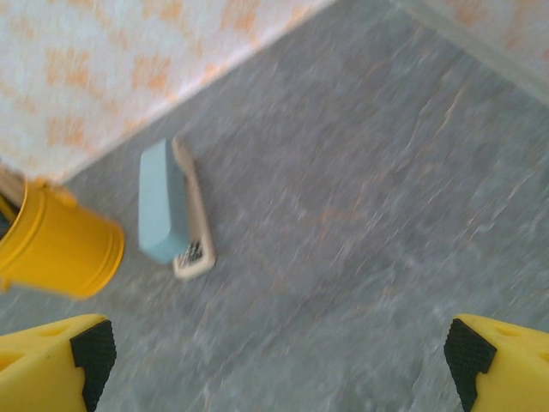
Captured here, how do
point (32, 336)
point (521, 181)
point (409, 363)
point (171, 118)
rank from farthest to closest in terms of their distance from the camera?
point (171, 118)
point (521, 181)
point (409, 363)
point (32, 336)

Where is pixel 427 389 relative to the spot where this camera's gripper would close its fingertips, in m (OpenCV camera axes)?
(0.098, 0.087, 0.125)

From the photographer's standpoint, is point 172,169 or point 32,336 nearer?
point 32,336

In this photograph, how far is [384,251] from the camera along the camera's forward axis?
26.9 cm

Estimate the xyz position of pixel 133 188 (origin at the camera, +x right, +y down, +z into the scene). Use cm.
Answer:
(-17.7, -1.8, 41.0)

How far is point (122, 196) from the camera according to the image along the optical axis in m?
0.41

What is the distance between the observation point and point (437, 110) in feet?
1.01

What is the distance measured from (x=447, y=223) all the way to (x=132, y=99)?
0.42 m

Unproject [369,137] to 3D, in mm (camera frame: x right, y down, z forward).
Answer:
(87, -63, 321)

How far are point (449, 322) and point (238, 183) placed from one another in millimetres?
226

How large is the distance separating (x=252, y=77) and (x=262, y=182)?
160 millimetres

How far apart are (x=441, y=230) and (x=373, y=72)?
0.19 m

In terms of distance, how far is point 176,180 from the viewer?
32.5 centimetres

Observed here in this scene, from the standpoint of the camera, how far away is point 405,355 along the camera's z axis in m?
0.23

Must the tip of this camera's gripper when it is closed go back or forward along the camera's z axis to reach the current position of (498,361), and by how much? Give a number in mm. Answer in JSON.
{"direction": "back", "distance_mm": 22}

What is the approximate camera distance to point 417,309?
0.24 metres

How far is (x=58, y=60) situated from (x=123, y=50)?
73mm

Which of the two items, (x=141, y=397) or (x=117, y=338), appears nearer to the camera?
(x=141, y=397)

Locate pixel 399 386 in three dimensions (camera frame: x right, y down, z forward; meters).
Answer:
(0.082, 0.124, 0.225)

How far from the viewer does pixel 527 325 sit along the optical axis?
0.21 meters

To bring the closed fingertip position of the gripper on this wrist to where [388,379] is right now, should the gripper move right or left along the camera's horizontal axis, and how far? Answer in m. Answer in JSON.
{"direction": "right", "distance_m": 0.075}

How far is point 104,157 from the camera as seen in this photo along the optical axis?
1.512 feet

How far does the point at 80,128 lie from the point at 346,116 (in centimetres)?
36.4

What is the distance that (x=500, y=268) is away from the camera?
9.21 inches

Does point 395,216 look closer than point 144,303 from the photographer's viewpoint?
Yes

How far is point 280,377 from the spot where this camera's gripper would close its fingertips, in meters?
0.19

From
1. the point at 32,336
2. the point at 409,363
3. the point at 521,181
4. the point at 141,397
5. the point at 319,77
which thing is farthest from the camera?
the point at 319,77
